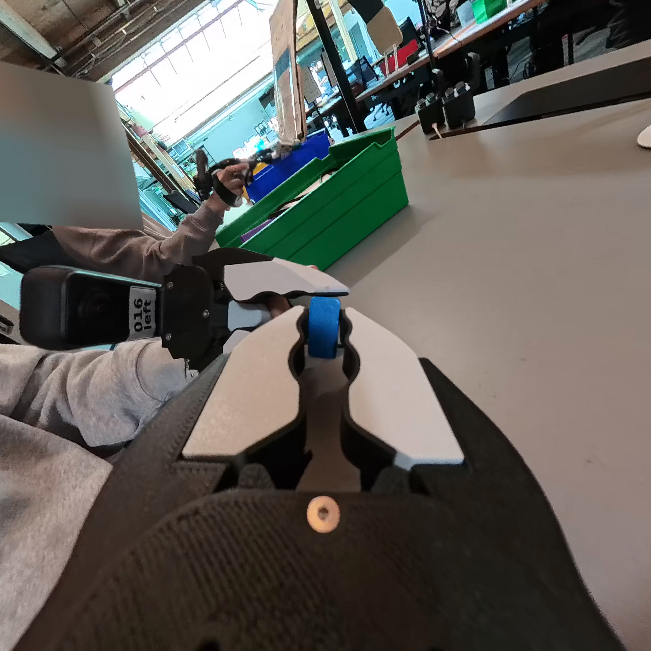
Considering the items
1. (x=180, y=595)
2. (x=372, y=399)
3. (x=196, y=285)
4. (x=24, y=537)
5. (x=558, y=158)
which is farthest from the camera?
(x=558, y=158)

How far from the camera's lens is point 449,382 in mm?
86

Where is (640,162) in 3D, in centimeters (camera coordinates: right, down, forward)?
(27.0, -13.9, 23.4)

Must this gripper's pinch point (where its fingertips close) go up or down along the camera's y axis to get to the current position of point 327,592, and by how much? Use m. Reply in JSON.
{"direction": "down", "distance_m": 0.048}

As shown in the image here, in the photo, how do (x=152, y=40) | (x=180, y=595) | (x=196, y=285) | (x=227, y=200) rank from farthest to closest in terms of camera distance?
1. (x=152, y=40)
2. (x=227, y=200)
3. (x=196, y=285)
4. (x=180, y=595)

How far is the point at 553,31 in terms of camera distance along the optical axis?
1281mm

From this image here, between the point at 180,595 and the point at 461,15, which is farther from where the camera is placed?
the point at 461,15

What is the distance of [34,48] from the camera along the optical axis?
353.2 centimetres

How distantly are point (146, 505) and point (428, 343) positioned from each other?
0.674ft

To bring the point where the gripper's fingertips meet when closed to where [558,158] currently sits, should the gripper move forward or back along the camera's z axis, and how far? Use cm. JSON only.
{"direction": "forward", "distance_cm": 15.3}

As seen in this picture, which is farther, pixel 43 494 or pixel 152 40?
pixel 152 40

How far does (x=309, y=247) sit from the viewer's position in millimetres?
376

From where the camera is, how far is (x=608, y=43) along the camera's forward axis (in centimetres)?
115.8

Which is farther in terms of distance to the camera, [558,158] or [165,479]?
[558,158]

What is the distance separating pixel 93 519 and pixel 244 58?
710.7 cm

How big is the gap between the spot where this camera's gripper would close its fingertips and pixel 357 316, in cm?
3.0

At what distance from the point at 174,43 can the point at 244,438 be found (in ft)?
23.68

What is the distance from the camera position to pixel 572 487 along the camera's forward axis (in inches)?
4.89

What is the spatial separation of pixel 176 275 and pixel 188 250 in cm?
73.0

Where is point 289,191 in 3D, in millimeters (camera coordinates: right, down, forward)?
(-69, -254, 518)

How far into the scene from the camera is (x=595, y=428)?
134mm

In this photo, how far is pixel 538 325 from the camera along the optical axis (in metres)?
0.18

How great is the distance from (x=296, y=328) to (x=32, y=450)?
37.1 centimetres

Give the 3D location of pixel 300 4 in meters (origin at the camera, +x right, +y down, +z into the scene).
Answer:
(-0.405, -5.204, 4.434)

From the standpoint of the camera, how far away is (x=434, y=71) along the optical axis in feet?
1.87

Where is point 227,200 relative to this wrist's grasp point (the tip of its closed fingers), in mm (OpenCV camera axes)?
(-278, -350, 633)

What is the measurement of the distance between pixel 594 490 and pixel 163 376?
0.35 metres
